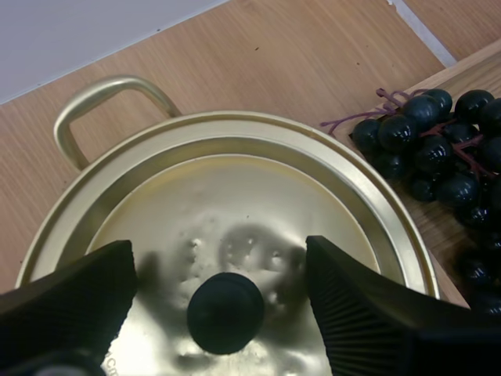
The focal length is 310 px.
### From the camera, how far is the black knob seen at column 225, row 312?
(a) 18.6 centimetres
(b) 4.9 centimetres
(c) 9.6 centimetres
(c)

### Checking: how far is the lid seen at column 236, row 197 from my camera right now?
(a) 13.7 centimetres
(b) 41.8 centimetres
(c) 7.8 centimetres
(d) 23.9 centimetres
(a)

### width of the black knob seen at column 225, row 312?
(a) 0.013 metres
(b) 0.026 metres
(b)

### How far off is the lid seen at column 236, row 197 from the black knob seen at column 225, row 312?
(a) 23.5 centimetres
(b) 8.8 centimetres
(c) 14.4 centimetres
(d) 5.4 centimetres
(d)

